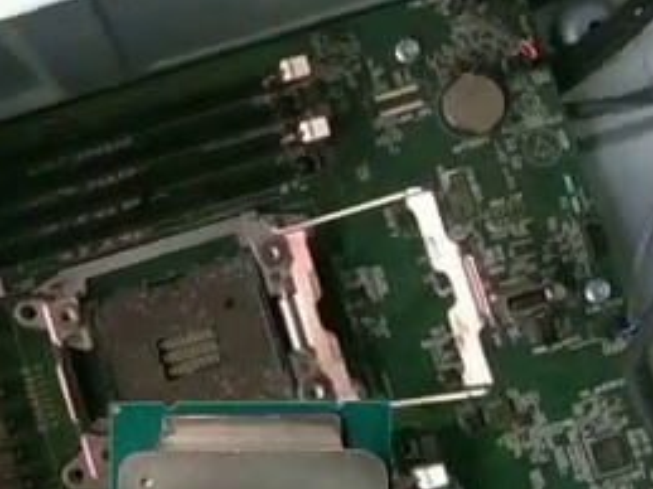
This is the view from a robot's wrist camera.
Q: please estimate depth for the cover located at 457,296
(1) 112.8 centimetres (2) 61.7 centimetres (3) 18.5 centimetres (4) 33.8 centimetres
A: 4
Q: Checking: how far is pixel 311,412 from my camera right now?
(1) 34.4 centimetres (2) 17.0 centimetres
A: 2
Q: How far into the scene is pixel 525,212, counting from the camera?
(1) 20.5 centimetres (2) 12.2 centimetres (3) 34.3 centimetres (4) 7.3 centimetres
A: 3
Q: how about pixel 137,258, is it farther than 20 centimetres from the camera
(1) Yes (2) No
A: 1
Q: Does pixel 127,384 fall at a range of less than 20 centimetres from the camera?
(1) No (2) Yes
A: 1
